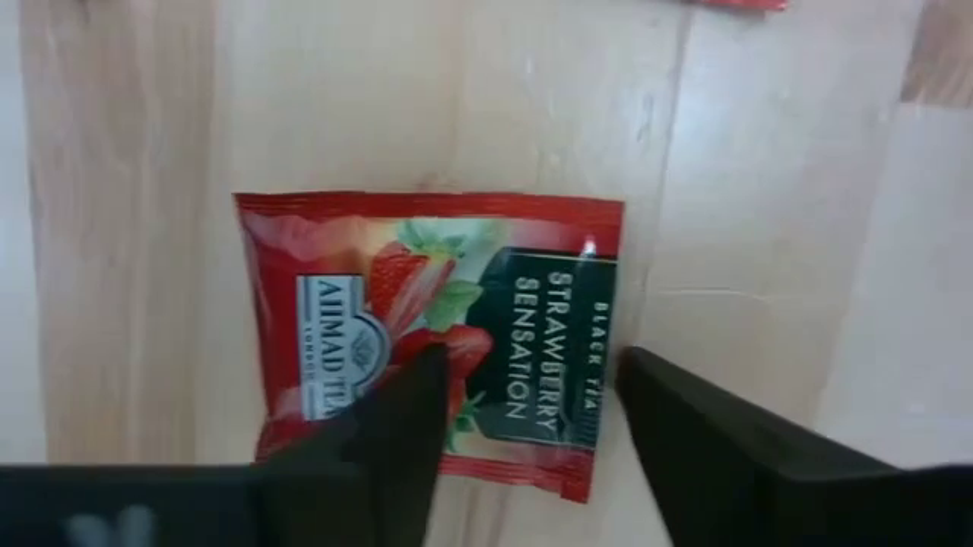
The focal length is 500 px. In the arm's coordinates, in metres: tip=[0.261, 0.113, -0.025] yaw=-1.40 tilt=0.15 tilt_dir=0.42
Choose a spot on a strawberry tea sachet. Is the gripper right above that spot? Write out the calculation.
Strawberry tea sachet: at (393, 272)
Where the gripper would land: (535, 360)
Error right in the picture ≈ -0.027 m
Error up in the picture ≈ 0.023 m
Picture right, in the arm's axes = (cos(yaw), sin(yaw)) = (cos(-1.40), sin(-1.40)) = (0.170, -0.985)
Picture up, in the arm's axes = (-sin(yaw), cos(yaw)) = (0.985, 0.170)
Move = error right × picture right + error up × picture up = -0.027 × (0.170, -0.985) + 0.023 × (0.985, 0.170) = (0.018, 0.031) m
Target = tip + move = (0.261, 0.113) + (0.018, 0.031) = (0.279, 0.144) m
Distance to move = √(0.018² + 0.031²) = 0.036 m
Lined up (within 0.02 m)? 0.036 ≥ 0.02, so no
